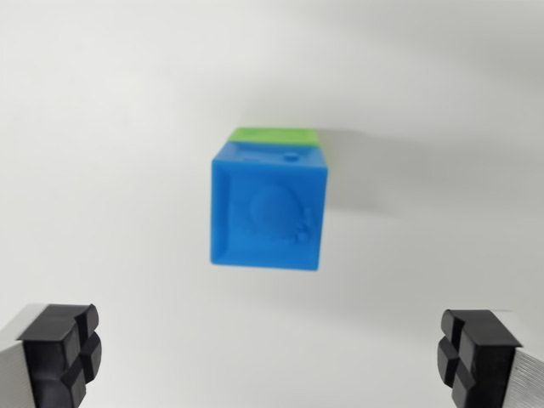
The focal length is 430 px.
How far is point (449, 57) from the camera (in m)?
0.282
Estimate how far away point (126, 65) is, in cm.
28.5
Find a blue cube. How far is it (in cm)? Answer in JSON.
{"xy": [269, 186], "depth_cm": 20.2}
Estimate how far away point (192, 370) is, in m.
0.352
